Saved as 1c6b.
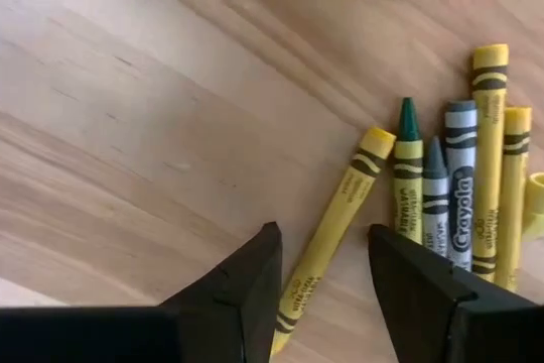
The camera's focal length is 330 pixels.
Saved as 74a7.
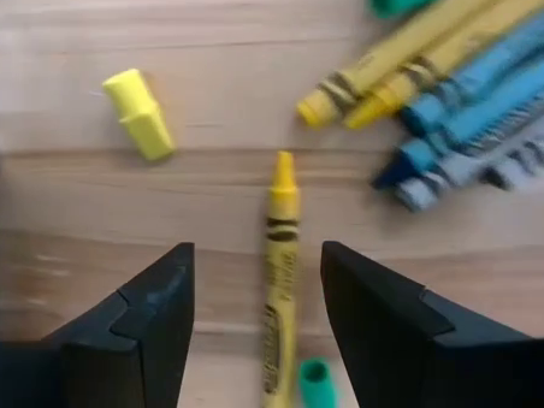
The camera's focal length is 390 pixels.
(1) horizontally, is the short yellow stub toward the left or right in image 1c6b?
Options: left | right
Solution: right
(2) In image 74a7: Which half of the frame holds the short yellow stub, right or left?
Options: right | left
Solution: left
